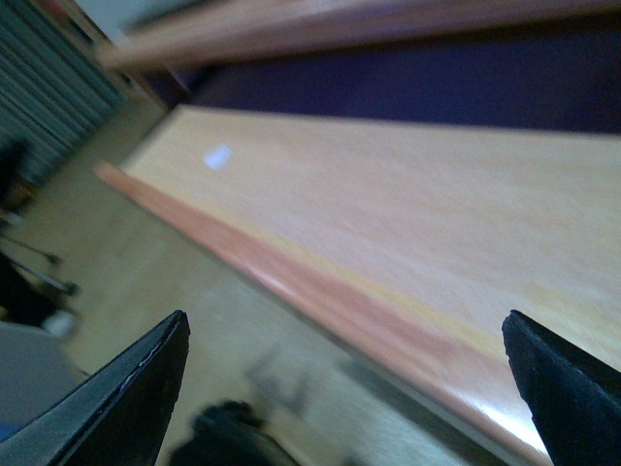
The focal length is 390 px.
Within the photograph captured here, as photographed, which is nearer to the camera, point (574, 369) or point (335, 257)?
point (574, 369)

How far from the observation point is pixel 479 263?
6.80 inches

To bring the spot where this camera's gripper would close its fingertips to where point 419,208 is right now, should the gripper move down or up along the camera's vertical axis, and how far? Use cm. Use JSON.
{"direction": "up", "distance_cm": 3.8}

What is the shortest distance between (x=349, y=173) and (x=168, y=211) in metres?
0.14

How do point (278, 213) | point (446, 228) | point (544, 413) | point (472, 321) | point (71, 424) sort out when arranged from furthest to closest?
1. point (278, 213)
2. point (446, 228)
3. point (472, 321)
4. point (544, 413)
5. point (71, 424)

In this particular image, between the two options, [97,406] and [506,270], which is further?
[506,270]

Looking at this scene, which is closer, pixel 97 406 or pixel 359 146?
pixel 97 406

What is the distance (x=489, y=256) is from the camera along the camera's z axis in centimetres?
17.3

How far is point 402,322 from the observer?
0.529 ft

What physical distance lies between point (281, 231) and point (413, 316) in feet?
0.35

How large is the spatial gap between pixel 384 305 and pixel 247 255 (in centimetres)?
8.8

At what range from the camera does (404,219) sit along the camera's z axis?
0.21 metres

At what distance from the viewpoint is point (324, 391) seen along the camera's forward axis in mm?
1131

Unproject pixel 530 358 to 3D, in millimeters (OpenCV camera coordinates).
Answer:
(51, 28, 90)

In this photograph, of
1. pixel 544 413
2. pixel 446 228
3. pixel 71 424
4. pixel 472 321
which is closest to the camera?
pixel 71 424

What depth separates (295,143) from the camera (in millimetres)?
298

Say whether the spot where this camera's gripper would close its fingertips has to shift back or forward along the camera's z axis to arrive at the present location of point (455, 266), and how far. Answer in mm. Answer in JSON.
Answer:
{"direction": "forward", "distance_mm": 77}

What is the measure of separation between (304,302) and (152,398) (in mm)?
109

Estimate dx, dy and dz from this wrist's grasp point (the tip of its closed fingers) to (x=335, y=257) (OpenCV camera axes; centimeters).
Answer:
(0.6, -1.1, 11.3)

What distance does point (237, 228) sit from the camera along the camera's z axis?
10.38 inches

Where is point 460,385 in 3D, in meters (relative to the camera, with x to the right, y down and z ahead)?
(0.053, 0.052, 0.135)

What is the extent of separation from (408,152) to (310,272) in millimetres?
101

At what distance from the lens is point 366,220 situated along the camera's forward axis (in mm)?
218

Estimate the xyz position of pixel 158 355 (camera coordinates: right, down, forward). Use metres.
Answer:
(-0.033, 0.025, 0.083)

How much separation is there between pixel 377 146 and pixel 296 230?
0.08m

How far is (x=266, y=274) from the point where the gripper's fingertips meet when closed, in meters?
0.11

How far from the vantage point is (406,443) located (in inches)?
35.65
